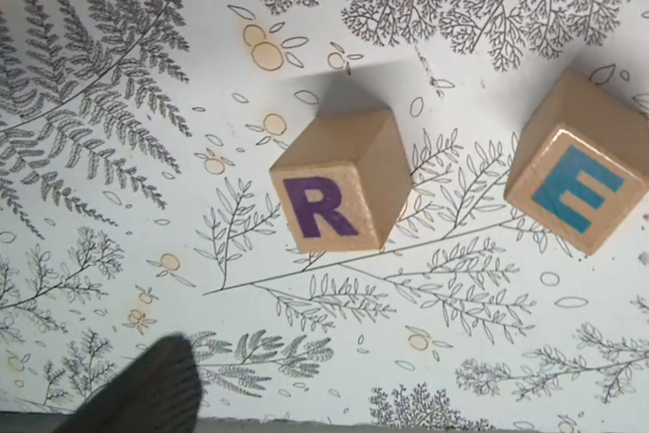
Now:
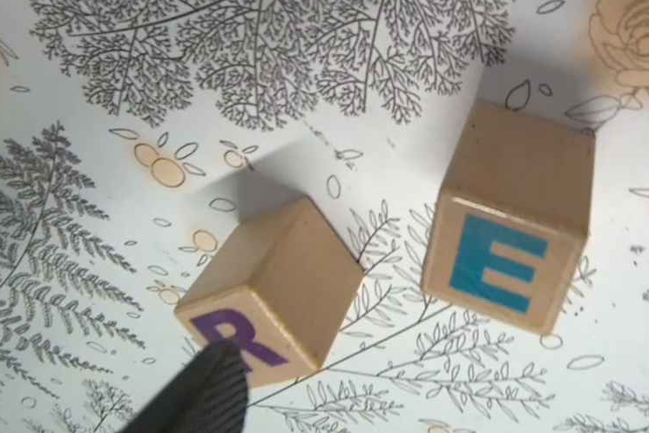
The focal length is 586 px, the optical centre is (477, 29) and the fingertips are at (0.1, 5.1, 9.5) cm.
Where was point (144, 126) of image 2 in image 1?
[264, 11]
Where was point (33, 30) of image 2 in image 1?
out of view
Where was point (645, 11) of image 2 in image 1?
out of view
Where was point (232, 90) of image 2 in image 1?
[362, 3]
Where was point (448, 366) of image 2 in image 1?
[452, 283]
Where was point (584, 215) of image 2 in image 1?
out of view
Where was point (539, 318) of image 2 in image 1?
[591, 240]
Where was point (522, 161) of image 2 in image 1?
[607, 120]
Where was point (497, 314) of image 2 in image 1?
[559, 230]
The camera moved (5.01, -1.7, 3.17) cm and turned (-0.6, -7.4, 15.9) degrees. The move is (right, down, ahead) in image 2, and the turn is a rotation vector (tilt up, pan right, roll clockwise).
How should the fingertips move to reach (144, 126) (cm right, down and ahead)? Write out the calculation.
Same point in image 1: (264, 11)
Lens distortion: small
Without the rotation = (264, 11) rotated by (0.6, 7.4, -15.9) degrees = (348, 52)
Parallax in x = 348 − 144 = 204 px
Pixels from centre = 348 − 477 = -129 px
Depth = (focal length × move right − pixels from centre × move ahead) / parallax = (586 × 5.01 − (-129) × 3.17) / 204 = (2935.86 − (-408.93)) / 204 = 3344.79 / 204 = 16.4 cm
Right of the camera ≈ -9.4 cm
Down from the camera ≈ 2.5 cm
Offset = (right, down, depth) − fingertips = (-9.4, 2.5, 16.4) − (0.1, 5.1, 9.5) = (-9.5, -2.6, 6.9) cm
If I closed now, would that point be between the fingertips? no
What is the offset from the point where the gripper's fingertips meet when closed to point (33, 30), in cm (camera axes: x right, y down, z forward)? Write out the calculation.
Same point in image 1: out of view, so can't triangulate
Depth by eye ≈ 15.8 cm
Right of the camera = (x − centre x) × depth / focal length = (33 − 477) × 15.8 / 586 = -12.0 cm
Down from the camera = (y − centre y) × depth / focal length = (30 − 29) × 15.8 / 586 = 0.0 cm
Offset = (right, down, depth) − fingertips = (-12.0, 0.0, 15.8) − (0.1, 5.1, 9.5) = (-12.1, -5.1, 6.3) cm
If I closed now, would that point be between the fingertips? no
